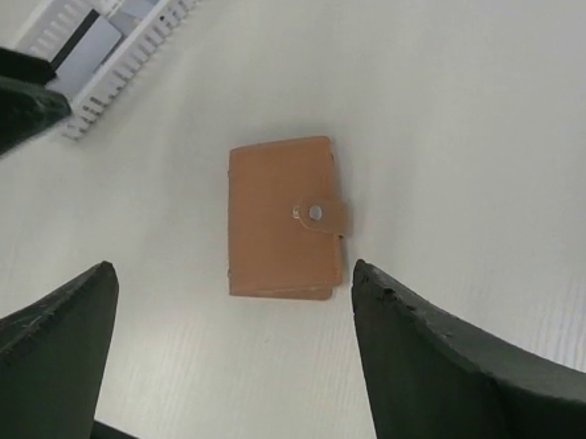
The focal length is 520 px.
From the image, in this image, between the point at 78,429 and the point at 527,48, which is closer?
the point at 78,429

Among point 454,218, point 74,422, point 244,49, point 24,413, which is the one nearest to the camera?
point 24,413

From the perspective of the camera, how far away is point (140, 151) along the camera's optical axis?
0.42m

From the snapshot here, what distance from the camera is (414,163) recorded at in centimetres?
35.4

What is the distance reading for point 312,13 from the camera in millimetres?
393

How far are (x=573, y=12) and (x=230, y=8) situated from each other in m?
0.24

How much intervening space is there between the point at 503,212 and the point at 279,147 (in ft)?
0.49

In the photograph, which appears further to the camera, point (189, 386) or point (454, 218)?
point (189, 386)

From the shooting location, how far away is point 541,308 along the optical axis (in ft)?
1.05

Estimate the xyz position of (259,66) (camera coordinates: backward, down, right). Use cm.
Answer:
(-39.8, -11.9, -2.6)

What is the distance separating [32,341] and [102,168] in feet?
1.20

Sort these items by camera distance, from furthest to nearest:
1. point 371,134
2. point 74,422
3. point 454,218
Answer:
point 371,134, point 454,218, point 74,422

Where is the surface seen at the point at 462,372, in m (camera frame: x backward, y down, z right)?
(-0.080, 0.023, 0.025)

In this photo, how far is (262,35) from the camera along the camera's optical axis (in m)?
0.40

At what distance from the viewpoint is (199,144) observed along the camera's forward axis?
402 mm

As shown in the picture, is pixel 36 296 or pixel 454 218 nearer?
pixel 454 218

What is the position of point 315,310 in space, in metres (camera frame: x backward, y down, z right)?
(-0.356, 0.061, 0.015)

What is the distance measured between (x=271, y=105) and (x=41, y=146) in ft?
0.72

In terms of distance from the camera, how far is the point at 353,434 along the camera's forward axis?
1.104 feet

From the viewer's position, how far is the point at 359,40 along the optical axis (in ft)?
1.25

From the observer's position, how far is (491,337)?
0.320 ft

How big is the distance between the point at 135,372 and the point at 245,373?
0.09 meters

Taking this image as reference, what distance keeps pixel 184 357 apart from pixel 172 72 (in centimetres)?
22.9
